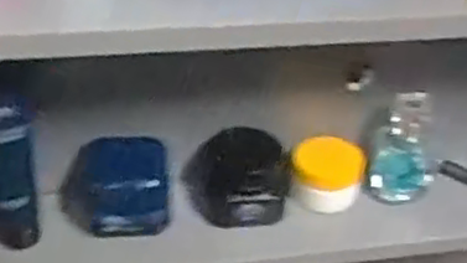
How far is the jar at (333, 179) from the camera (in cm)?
65.6
